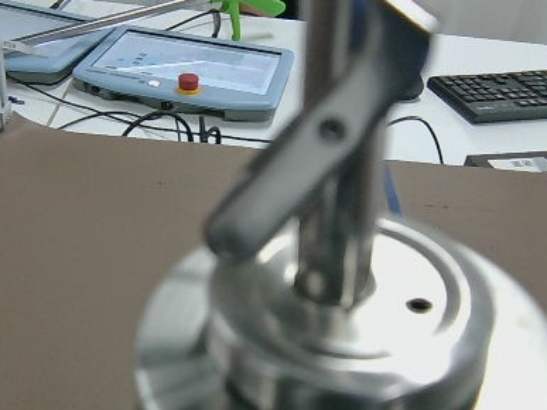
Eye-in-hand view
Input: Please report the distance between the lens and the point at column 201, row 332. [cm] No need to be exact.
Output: 18
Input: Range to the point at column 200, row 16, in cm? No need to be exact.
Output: 122
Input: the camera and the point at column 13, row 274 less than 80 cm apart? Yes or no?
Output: yes
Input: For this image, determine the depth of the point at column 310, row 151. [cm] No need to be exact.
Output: 15
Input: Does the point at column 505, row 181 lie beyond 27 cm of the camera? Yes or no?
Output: yes
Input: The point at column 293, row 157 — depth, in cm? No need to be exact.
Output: 15
